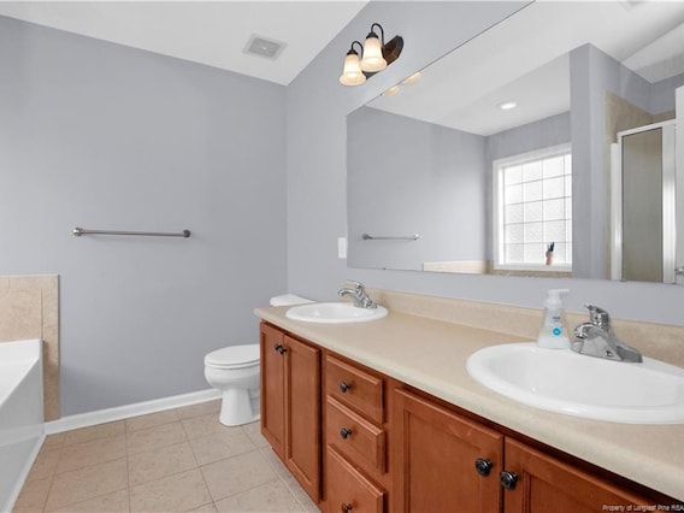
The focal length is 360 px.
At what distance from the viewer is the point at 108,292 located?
92.0 inches

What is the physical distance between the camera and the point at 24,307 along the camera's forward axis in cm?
212

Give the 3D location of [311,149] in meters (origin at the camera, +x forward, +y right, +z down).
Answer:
(2.55, -0.21, -0.74)

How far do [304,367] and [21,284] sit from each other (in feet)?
5.98

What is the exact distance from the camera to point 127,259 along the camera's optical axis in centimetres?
239

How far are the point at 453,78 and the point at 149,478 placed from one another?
2.28m

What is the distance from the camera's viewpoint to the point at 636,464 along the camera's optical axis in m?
0.50

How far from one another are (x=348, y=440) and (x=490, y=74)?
1.40m

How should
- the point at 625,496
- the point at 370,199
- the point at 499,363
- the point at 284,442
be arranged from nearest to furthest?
the point at 625,496, the point at 499,363, the point at 284,442, the point at 370,199

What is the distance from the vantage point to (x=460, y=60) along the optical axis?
146 cm

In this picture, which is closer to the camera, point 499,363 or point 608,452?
point 608,452

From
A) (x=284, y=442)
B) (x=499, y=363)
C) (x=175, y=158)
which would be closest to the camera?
(x=499, y=363)

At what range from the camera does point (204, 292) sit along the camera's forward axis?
263 cm

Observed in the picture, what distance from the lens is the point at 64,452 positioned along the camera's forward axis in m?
1.99

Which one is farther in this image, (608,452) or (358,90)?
(358,90)

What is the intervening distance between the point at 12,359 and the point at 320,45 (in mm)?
2582

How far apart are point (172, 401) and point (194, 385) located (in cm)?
16

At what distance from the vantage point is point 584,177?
3.52ft

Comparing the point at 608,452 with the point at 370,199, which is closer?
the point at 608,452

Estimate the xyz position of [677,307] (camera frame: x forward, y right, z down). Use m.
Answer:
(0.89, 0.83, 0.13)

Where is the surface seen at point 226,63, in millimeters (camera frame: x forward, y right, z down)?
(2593, -813, -1369)

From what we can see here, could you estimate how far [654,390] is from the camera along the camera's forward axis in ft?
2.58

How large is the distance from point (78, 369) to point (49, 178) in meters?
1.16
